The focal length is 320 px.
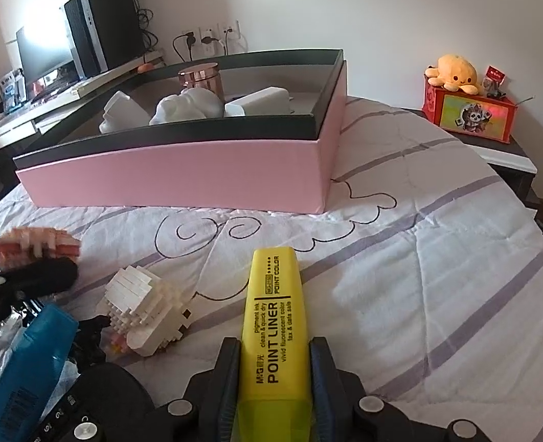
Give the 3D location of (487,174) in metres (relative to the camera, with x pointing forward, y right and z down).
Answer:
(0.196, 0.160, -0.041)

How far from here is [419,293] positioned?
126 millimetres

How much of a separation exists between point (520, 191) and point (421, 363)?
1096 millimetres

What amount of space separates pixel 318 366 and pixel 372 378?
0.092ft

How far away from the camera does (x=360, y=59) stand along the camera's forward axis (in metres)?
1.083

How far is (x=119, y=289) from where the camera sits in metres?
0.123

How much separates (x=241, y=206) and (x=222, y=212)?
0.012 metres

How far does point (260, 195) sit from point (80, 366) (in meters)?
0.132

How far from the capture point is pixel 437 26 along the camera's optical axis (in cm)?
89.9

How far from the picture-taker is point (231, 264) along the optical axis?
156mm

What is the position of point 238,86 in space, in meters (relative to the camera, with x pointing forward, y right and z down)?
(0.369, -0.041, -0.170)

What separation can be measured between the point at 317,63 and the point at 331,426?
0.356m

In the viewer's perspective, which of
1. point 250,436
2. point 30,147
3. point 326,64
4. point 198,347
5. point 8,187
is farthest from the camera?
point 8,187

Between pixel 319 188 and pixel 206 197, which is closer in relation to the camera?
pixel 319 188

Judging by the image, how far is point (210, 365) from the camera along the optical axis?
0.112 meters

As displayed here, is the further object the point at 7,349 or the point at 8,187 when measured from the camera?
the point at 8,187

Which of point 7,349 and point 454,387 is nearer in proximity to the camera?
point 454,387

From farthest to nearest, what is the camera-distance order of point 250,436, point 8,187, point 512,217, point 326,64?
point 8,187 > point 326,64 > point 512,217 > point 250,436

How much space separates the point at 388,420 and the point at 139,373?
0.328ft

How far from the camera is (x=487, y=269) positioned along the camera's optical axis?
129mm

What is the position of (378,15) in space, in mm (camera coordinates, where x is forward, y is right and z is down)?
(947, 388, -785)

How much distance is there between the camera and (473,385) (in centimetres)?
8.8

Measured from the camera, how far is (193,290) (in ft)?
0.478
